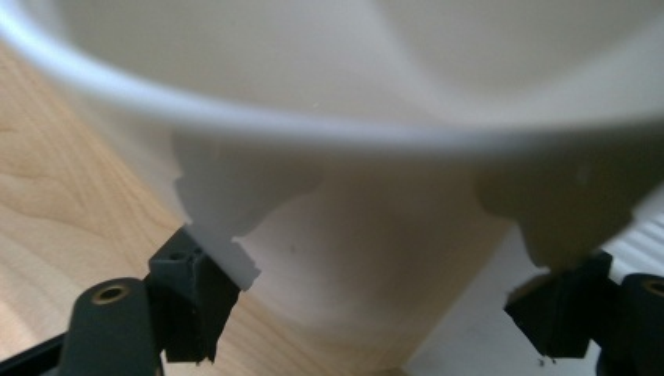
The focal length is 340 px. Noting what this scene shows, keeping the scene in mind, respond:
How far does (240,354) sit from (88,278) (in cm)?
8.3

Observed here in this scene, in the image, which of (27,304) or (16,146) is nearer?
(27,304)

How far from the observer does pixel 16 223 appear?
0.573 ft

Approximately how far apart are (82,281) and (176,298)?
12.8 centimetres

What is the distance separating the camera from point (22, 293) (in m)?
0.155

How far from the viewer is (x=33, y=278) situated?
0.159 m

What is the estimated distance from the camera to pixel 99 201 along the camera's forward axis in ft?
0.601

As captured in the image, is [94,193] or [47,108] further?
[47,108]

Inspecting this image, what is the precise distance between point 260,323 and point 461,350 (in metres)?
0.083

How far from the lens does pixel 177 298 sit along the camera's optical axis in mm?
66

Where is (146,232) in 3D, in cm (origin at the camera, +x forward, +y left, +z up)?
(17.3, 9.4, -2.3)

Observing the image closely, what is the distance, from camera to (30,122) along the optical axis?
0.705 feet

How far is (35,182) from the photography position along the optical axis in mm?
189

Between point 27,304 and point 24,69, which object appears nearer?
point 27,304

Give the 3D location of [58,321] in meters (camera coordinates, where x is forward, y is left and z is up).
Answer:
(0.148, 0.120, -0.059)

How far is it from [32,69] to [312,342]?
10.89 inches

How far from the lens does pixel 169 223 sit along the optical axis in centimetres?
17.6
